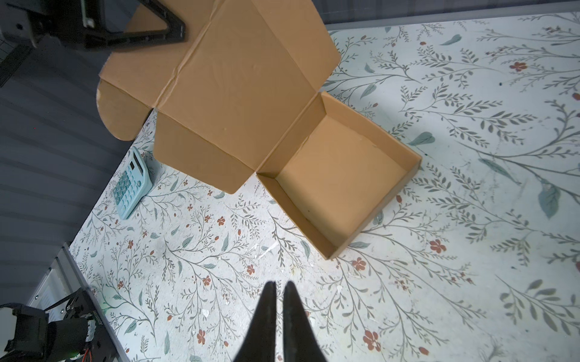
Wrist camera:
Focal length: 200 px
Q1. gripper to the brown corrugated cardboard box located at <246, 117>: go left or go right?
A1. left

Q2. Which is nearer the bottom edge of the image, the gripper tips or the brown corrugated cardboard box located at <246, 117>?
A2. the gripper tips

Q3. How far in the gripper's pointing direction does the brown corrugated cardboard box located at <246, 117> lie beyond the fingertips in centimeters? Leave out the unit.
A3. 19.6

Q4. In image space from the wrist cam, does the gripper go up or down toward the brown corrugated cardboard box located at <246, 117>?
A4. up

